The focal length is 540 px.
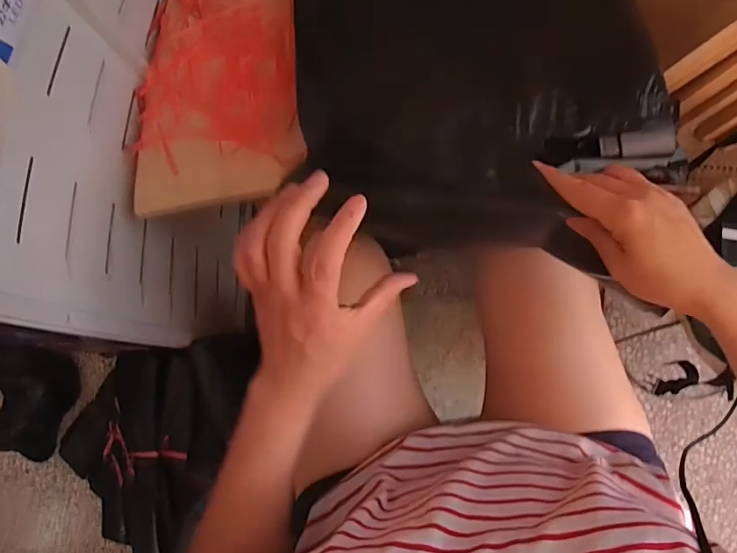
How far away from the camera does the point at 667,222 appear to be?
12.63 inches

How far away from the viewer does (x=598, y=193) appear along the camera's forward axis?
344 mm

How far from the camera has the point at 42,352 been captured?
2.955ft

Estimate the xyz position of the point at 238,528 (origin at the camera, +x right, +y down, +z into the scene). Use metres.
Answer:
(-0.107, 0.189, 0.374)

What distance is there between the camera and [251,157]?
578 mm

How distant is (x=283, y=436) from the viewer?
1.284ft

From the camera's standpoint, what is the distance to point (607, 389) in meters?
0.484

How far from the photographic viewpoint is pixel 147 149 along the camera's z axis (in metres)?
0.627

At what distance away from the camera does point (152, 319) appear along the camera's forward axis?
697mm

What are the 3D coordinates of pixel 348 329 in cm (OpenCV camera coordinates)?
(-1.4, 3.7, 38.3)

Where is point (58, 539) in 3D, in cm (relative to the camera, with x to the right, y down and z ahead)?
(-79.2, 61.9, 104.4)

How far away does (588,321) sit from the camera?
488mm
